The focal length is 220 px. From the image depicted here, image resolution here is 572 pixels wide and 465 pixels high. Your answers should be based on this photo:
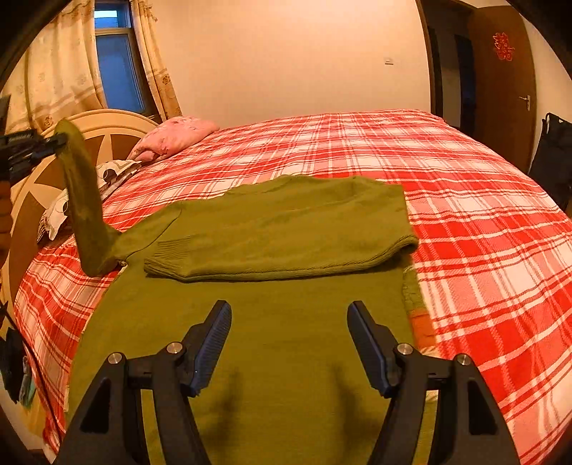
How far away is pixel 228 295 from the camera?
0.675 feet

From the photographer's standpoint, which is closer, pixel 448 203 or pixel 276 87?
pixel 448 203

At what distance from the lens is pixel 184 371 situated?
0.206 feet

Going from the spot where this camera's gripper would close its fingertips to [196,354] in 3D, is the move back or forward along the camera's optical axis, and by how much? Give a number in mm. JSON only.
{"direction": "back", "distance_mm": 59}

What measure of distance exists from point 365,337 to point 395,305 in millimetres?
91

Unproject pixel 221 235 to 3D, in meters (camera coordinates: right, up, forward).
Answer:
(-0.091, 0.015, 0.290)

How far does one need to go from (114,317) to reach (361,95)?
1.912 metres

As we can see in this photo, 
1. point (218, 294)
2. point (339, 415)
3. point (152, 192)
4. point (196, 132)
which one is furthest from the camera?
point (196, 132)

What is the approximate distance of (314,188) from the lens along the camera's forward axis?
0.324 m

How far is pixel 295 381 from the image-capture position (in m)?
0.131

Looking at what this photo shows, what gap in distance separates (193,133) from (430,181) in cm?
120.3

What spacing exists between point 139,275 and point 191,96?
5.863ft

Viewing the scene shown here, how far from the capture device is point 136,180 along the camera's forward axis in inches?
29.23

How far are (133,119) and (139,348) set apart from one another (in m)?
1.568

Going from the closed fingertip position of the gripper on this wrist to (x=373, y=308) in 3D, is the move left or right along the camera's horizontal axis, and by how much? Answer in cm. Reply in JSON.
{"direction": "right", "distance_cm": 6.7}

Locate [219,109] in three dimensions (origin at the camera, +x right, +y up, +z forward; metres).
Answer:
(-0.551, 1.094, 1.462)

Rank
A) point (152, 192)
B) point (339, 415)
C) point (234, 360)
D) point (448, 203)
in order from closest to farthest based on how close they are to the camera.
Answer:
point (339, 415) → point (234, 360) → point (448, 203) → point (152, 192)

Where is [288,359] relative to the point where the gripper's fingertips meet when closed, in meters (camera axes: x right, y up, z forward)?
(-0.001, -0.046, 0.017)

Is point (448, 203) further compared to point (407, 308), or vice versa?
point (448, 203)

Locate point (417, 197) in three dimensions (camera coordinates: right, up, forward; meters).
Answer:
(0.191, 0.072, 0.280)

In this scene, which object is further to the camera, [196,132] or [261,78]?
[261,78]

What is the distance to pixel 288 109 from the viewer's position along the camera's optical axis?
57.49 inches

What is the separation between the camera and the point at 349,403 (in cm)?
11.0

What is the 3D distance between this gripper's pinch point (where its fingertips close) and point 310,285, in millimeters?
68

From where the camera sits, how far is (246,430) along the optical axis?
4.25 inches

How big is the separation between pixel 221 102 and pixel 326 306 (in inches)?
71.47

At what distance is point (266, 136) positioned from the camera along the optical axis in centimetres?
74.3
